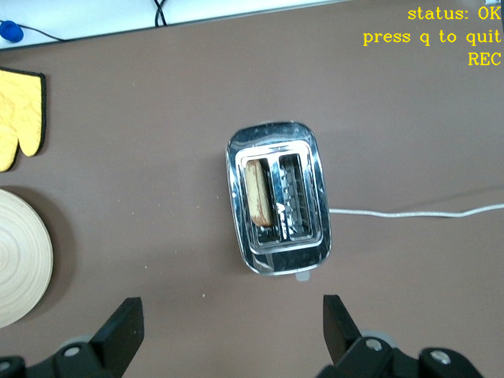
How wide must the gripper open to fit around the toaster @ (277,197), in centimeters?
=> Around 15.6 centimetres, I'd say.
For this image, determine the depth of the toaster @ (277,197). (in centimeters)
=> 49.0 centimetres from the camera.
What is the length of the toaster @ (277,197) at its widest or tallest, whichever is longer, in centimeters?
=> Approximately 24.7 centimetres.
